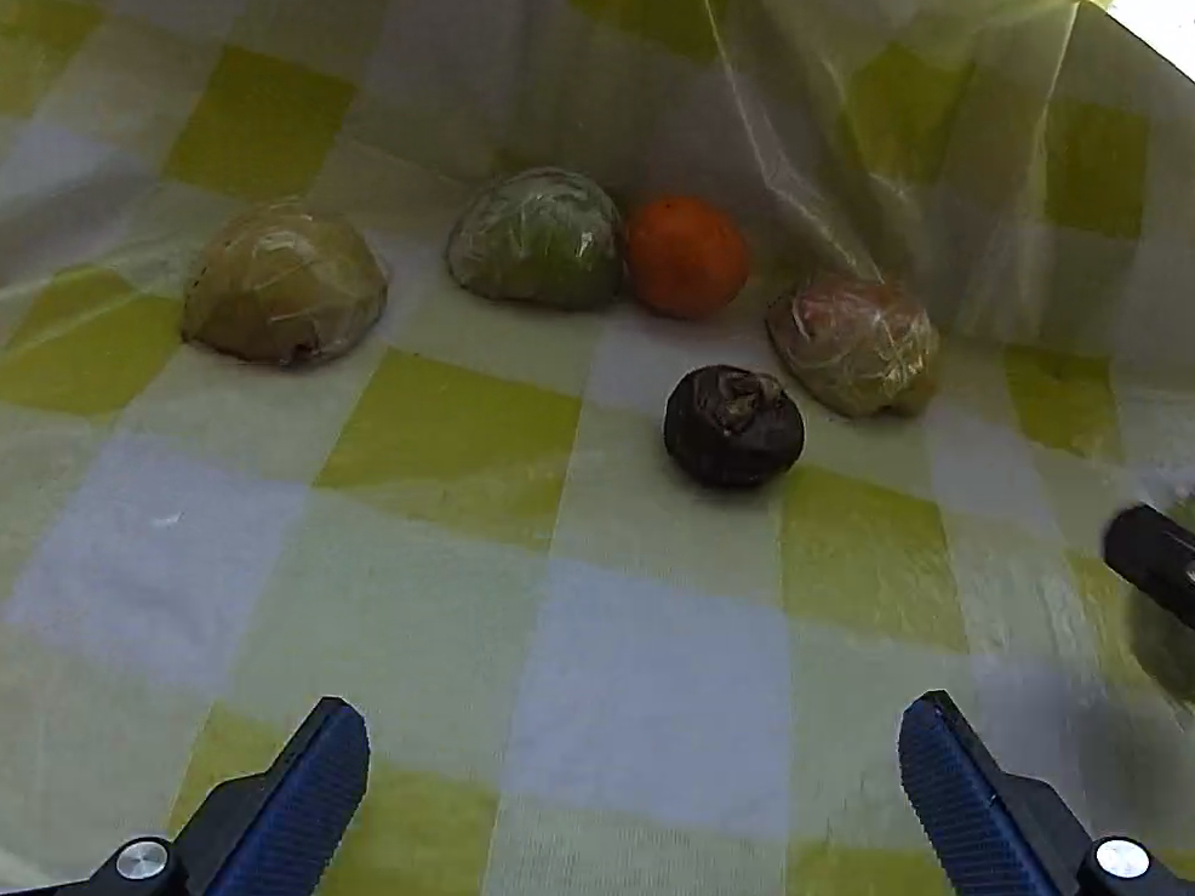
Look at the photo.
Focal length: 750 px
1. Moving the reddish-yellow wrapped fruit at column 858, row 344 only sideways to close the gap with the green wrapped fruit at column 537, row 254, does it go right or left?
Left
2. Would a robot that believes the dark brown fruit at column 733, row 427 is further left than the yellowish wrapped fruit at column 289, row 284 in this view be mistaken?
Yes
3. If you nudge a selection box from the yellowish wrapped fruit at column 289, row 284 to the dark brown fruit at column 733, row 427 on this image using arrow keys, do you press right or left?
Right
